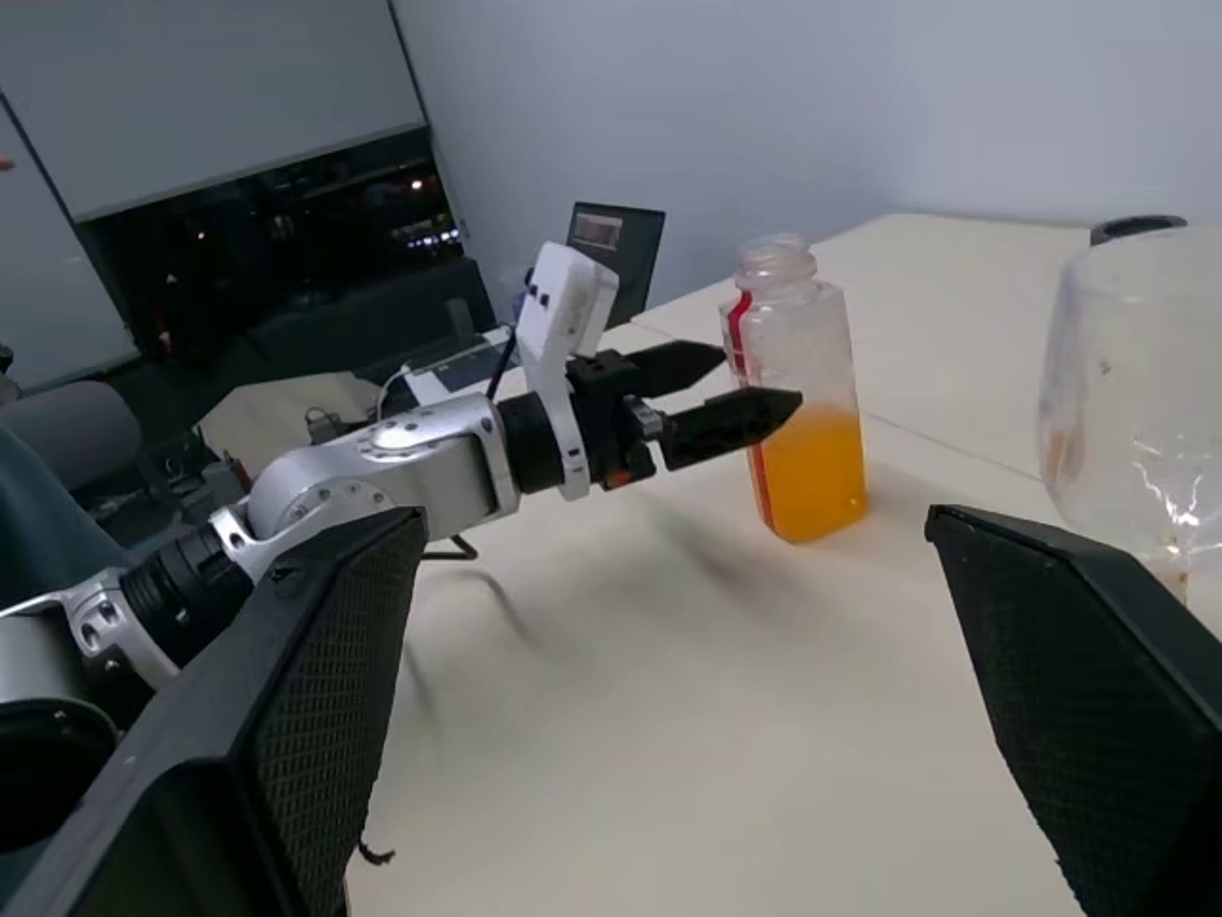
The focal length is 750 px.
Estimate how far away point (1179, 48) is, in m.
0.565
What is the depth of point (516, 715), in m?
0.352
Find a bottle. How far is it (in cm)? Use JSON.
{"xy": [787, 325], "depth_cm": 35.5}
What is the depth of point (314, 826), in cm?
6.6
